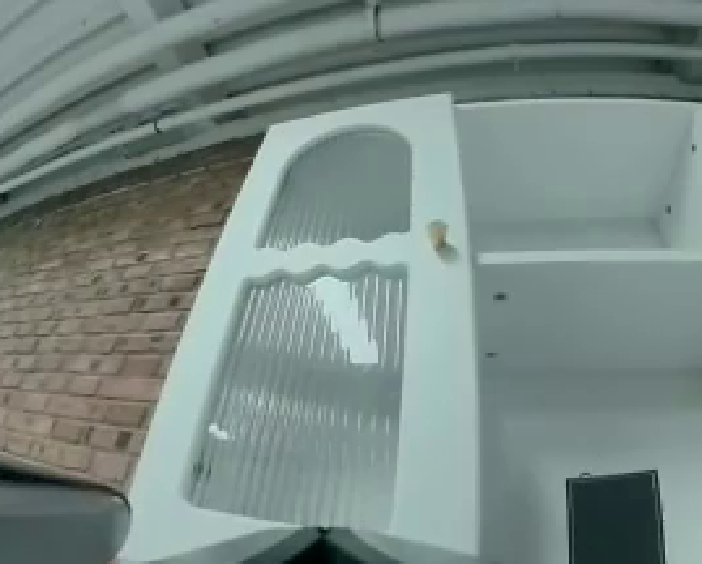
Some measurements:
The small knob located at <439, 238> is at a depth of 38.1 centimetres.
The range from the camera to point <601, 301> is 40.0 centimetres.
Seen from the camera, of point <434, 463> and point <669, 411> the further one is point <669, 411>.
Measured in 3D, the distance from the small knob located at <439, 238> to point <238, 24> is 147.4 centimetres.
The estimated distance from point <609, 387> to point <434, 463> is 38.0 centimetres.
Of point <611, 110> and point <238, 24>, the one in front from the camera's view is point <611, 110>.
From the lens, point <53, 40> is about 139.8 centimetres away.
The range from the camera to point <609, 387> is 49.0 centimetres.
